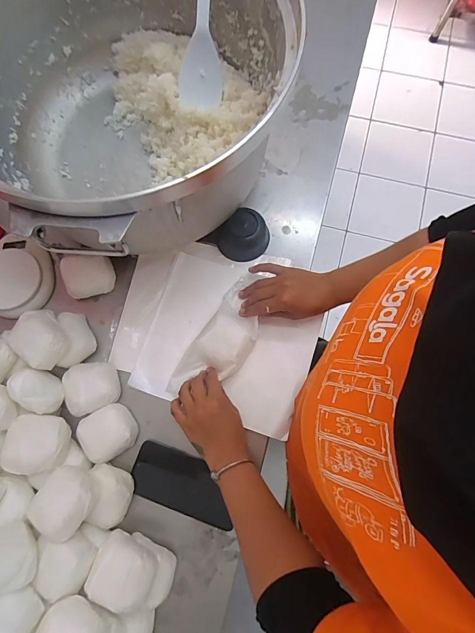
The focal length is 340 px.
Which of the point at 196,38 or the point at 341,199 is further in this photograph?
the point at 341,199

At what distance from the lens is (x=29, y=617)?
37.8cm

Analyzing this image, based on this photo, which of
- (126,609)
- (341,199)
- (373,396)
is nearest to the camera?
(373,396)

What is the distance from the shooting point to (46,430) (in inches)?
18.37

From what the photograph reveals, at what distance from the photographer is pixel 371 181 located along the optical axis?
1564mm

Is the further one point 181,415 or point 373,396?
point 181,415

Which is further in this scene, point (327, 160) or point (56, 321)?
point (327, 160)

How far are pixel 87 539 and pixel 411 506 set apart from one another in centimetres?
45.2

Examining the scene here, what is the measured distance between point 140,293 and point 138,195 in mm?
261

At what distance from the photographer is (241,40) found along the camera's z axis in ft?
1.783

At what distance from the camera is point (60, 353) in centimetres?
49.8

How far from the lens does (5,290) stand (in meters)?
0.548

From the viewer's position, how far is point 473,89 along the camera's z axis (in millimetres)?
1664

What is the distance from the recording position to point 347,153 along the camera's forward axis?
157.9 centimetres

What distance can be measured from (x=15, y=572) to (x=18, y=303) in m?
0.379

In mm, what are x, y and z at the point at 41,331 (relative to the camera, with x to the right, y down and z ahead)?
(-287, 23, 475)

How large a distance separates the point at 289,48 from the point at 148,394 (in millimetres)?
516

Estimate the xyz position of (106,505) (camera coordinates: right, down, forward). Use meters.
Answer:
(-0.184, 0.265, 0.454)

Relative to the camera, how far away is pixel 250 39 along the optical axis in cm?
52.7

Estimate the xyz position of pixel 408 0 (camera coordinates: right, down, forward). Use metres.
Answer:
(0.857, -1.596, 1.799)

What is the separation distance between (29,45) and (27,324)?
44.6 centimetres

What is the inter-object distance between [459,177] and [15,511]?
6.159ft

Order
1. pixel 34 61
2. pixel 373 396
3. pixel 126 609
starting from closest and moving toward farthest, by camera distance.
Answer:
1. pixel 373 396
2. pixel 126 609
3. pixel 34 61
